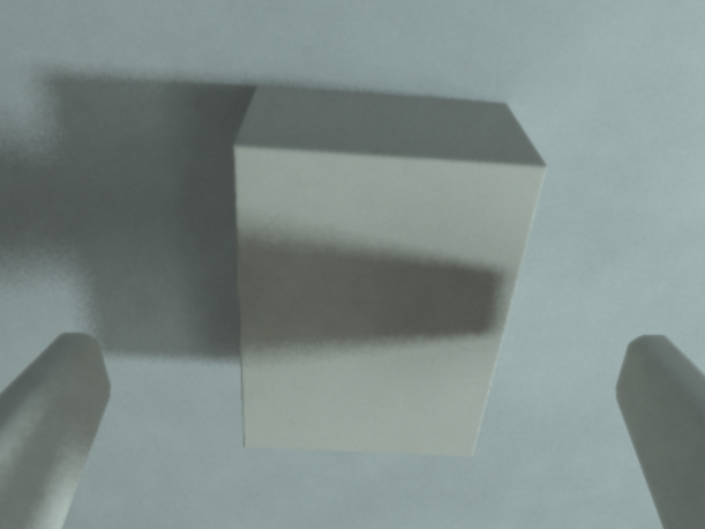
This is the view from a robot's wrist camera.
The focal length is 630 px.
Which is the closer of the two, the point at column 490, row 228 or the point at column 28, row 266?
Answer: Between the point at column 28, row 266 and the point at column 490, row 228, the nearer to the camera turns out to be the point at column 490, row 228.
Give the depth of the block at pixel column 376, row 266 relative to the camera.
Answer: As far as I can tell, the block at pixel column 376, row 266 is 12.7 cm from the camera.
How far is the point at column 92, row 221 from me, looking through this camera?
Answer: Looking through the camera, the point at column 92, row 221 is about 16.3 cm away.
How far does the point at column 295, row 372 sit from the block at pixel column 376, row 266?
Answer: In the real scene, the block at pixel column 376, row 266 and the point at column 295, row 372 are separated by 3.4 cm, point to point.
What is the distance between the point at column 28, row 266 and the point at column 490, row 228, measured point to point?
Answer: The distance from the point at column 28, row 266 to the point at column 490, row 228 is 12.4 cm.
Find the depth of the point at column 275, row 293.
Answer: In this image, the depth of the point at column 275, row 293 is roughly 13.1 cm.
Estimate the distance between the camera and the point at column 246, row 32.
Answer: The image puts the point at column 246, row 32 at a depth of 13.8 cm.
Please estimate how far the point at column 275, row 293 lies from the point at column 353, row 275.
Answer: The distance separating the point at column 275, row 293 and the point at column 353, row 275 is roughly 1.7 cm.
